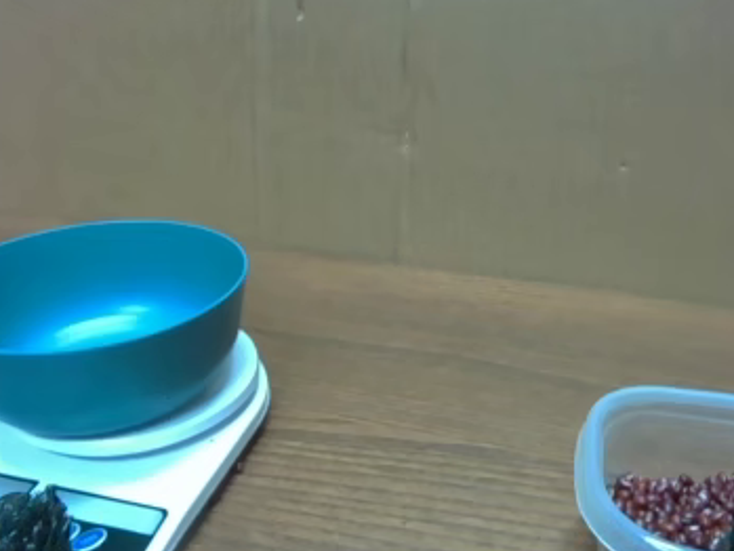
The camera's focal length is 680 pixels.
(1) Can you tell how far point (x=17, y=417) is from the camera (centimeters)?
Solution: 33.4 cm
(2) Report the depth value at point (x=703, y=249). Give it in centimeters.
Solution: 56.2 cm
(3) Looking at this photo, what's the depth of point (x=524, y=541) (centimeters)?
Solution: 33.5 cm
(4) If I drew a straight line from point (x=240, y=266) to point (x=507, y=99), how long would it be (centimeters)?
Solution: 29.3 cm
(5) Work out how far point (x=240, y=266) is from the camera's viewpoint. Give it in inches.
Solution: 15.7 in
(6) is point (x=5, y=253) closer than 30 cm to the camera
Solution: No
